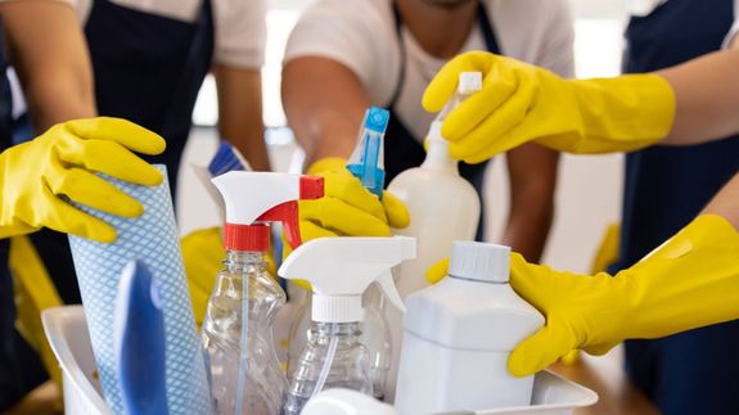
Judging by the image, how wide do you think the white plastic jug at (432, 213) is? Approximately 79 mm
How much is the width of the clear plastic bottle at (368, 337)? Approximately 83 mm
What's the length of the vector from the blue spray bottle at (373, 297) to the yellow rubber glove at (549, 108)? Approximately 315 mm
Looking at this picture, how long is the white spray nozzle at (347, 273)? Approximately 95 mm
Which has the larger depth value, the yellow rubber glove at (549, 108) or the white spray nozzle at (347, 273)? The yellow rubber glove
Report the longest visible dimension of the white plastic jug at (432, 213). Approximately 285 mm
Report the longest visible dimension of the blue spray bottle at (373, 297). Approximately 239 mm
